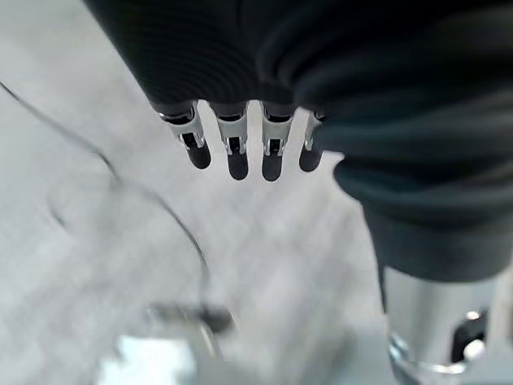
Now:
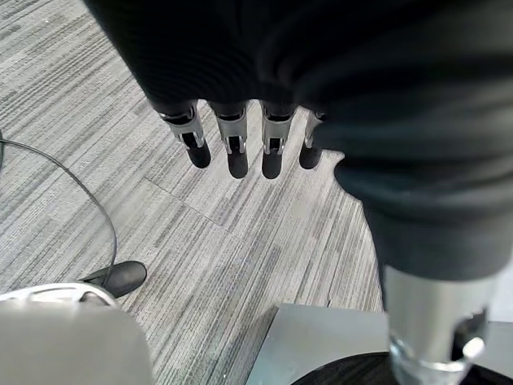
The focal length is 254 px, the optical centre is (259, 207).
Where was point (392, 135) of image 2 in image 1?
on the gripper
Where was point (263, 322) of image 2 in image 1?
out of view
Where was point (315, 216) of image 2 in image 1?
hidden
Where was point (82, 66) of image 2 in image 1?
hidden
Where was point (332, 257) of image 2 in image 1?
hidden
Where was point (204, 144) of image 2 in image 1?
on the gripper
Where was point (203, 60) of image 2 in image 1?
on the gripper
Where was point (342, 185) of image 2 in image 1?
on the gripper
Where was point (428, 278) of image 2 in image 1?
on the gripper
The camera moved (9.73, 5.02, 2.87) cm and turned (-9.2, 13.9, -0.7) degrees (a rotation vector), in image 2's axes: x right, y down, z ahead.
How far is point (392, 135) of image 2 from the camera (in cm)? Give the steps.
Match in image 1: it moves with the camera, so can't triangulate
Depth ≈ 5.5 cm
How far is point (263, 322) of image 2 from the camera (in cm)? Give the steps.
Match in image 1: out of view, so can't triangulate
Depth ≈ 64.7 cm
